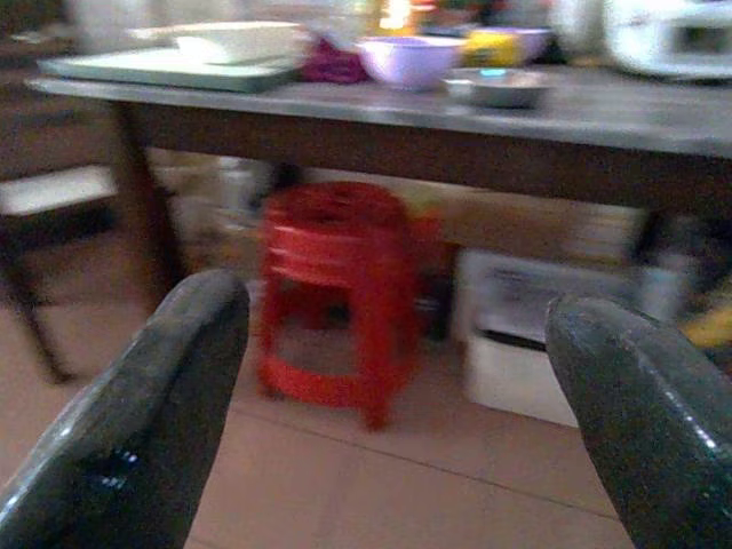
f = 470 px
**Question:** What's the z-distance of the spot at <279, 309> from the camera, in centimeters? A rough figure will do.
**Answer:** 98cm

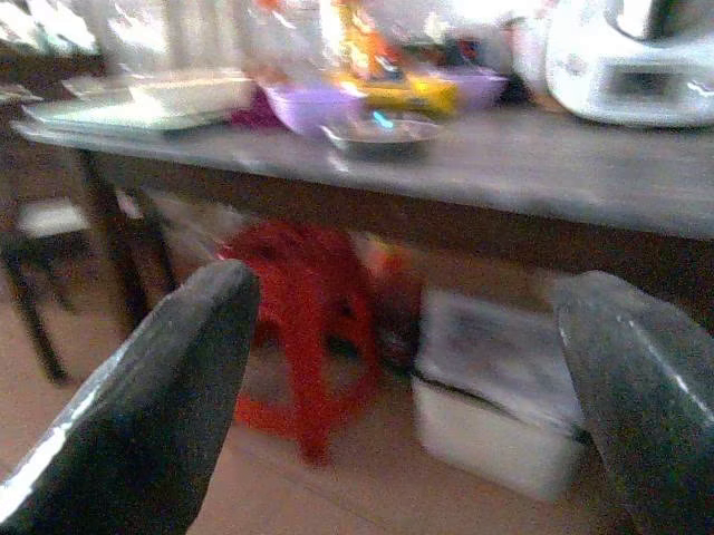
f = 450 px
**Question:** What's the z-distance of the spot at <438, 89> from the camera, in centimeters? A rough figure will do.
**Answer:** 78cm

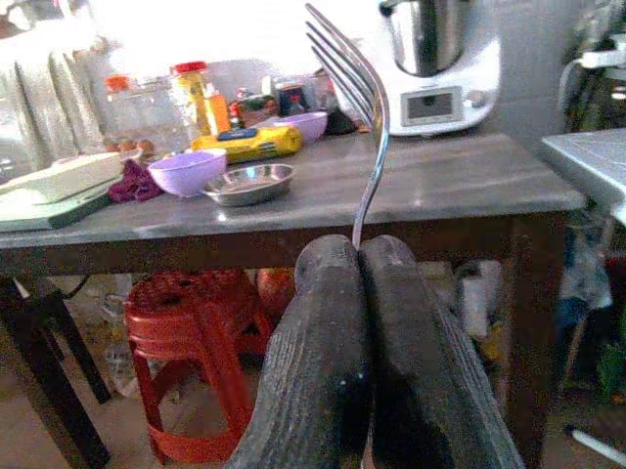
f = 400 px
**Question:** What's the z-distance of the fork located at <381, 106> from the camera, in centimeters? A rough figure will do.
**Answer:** 11cm

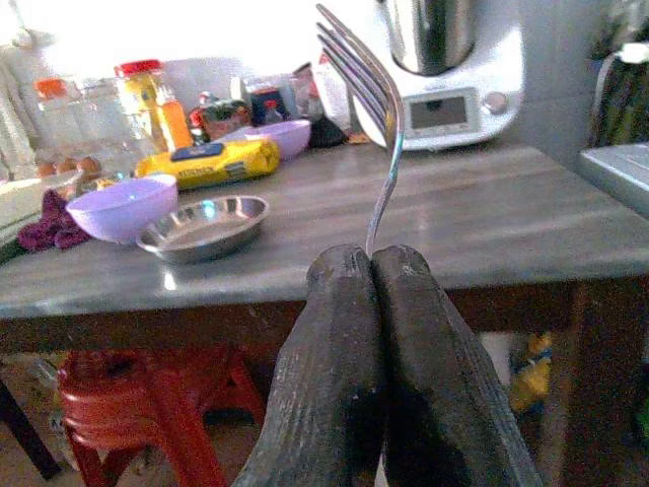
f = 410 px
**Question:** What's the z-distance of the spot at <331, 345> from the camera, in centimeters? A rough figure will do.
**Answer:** 6cm

